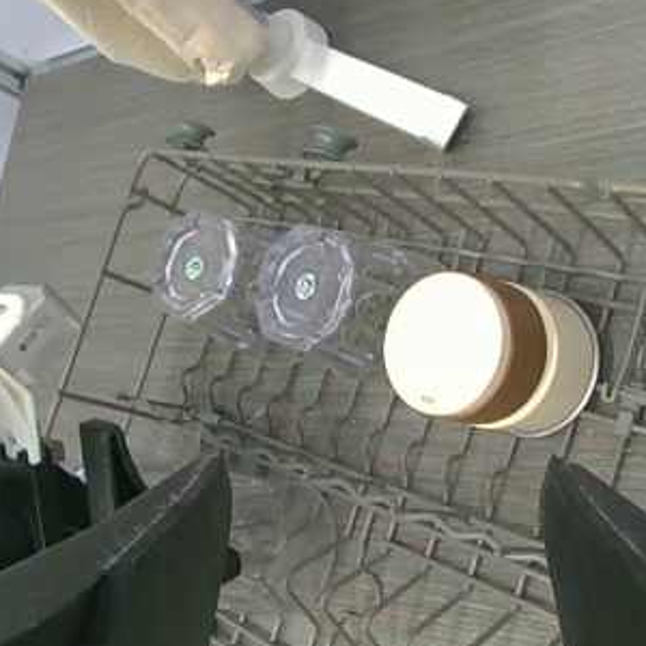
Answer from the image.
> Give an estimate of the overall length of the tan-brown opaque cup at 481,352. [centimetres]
10.5 cm
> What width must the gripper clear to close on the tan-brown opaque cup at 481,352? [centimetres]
6.4 cm
